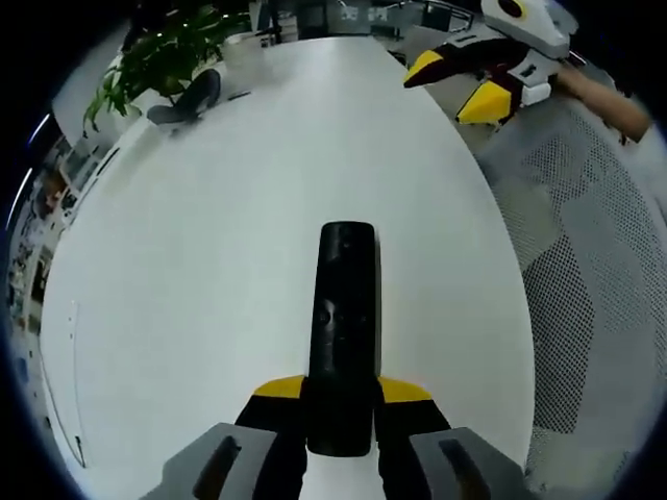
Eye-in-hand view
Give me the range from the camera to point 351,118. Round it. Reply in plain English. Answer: From where the picture was taken, point 351,118 is about 23 cm away.
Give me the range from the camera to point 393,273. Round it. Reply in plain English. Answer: From where the picture was taken, point 393,273 is about 15 cm away.
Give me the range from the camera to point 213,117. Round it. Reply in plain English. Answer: From where the picture was taken, point 213,117 is about 27 cm away.
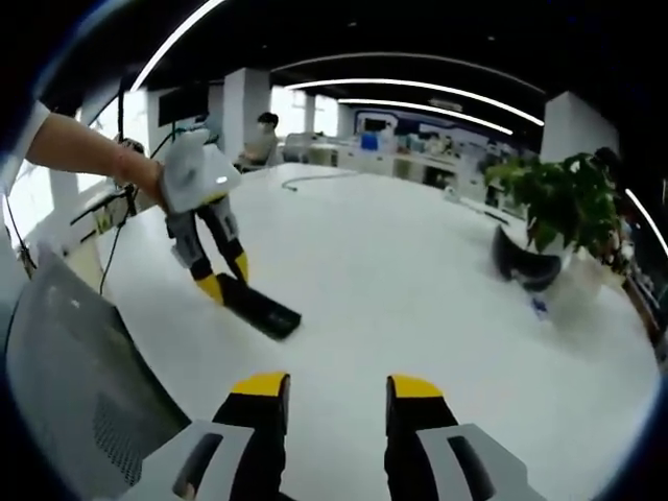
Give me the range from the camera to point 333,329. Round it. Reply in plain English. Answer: From where the picture was taken, point 333,329 is about 25 cm away.
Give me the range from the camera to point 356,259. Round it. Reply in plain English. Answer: From where the picture was taken, point 356,259 is about 38 cm away.
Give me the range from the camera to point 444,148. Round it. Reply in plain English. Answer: From where the picture was taken, point 444,148 is about 437 cm away.
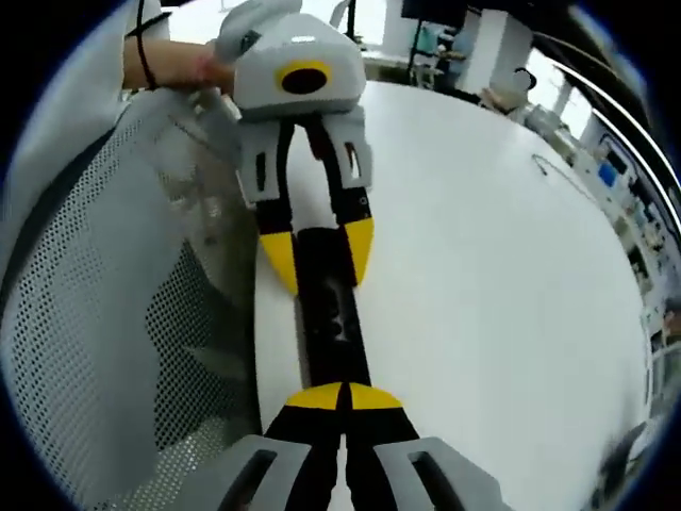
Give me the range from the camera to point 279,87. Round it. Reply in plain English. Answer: From where the picture was taken, point 279,87 is about 9 cm away.
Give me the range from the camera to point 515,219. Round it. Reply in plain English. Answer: From where the picture was taken, point 515,219 is about 24 cm away.
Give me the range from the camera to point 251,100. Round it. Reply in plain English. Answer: From where the picture was taken, point 251,100 is about 9 cm away.
